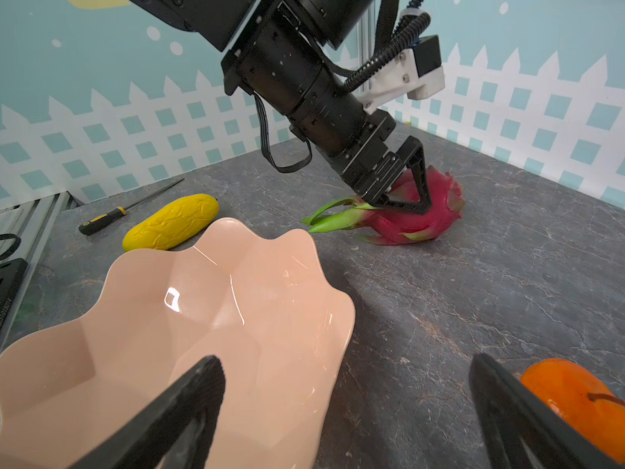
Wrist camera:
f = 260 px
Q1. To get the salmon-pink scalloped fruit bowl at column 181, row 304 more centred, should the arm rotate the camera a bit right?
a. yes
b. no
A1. b

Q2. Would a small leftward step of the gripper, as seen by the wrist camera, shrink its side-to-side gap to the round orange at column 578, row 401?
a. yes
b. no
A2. b

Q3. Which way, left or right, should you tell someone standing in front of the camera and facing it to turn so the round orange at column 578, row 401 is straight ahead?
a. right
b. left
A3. b

